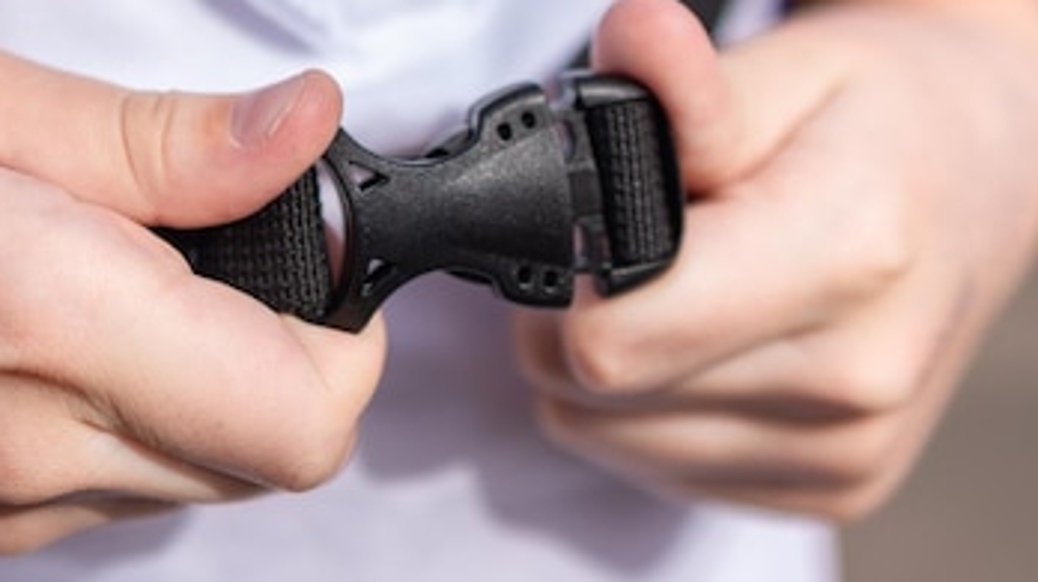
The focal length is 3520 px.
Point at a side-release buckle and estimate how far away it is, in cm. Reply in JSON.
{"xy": [472, 207], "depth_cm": 44.3}
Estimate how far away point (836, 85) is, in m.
0.511
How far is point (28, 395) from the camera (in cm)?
42.5
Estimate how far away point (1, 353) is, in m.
0.420
